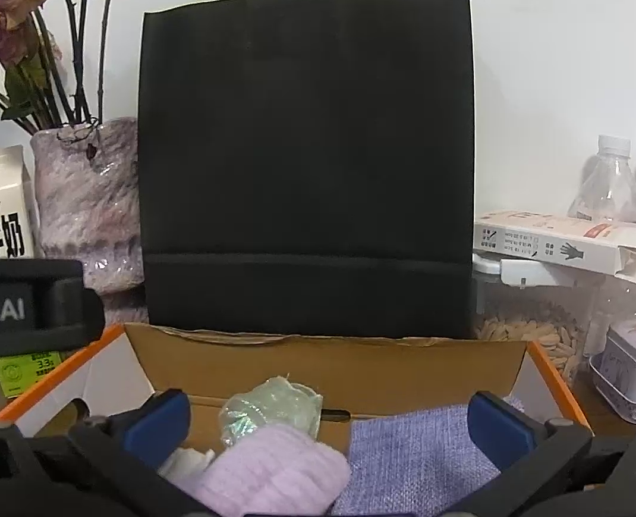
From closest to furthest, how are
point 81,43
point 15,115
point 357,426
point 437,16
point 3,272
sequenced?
point 3,272, point 357,426, point 437,16, point 81,43, point 15,115

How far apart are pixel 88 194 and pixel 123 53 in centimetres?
19.4

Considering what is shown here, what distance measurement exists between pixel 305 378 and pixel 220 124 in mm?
198

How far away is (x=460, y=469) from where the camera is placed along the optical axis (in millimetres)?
181

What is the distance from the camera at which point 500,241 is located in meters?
0.302

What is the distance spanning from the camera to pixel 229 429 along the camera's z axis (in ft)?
0.826

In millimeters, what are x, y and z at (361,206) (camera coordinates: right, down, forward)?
(29, -35, 299)

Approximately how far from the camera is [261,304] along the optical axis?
0.329 m

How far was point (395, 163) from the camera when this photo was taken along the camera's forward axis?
0.285 metres

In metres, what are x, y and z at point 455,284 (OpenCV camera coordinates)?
(0.095, 0.017, 0.295)

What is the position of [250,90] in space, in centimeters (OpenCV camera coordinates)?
(-4.8, -12.0, 29.7)

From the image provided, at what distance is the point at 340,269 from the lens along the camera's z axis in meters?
0.311

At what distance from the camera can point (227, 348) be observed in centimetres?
32.8

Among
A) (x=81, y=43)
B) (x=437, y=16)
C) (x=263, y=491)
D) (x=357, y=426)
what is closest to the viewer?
(x=263, y=491)

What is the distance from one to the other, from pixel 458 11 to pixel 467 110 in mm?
69

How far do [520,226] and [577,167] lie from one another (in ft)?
0.469

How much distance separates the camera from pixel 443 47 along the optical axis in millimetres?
255

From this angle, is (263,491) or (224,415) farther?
(224,415)

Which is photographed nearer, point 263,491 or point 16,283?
point 16,283

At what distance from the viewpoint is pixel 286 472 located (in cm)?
17.9

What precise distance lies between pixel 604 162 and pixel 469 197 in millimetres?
181

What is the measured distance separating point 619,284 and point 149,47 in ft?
1.471

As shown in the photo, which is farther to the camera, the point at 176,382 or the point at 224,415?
the point at 176,382
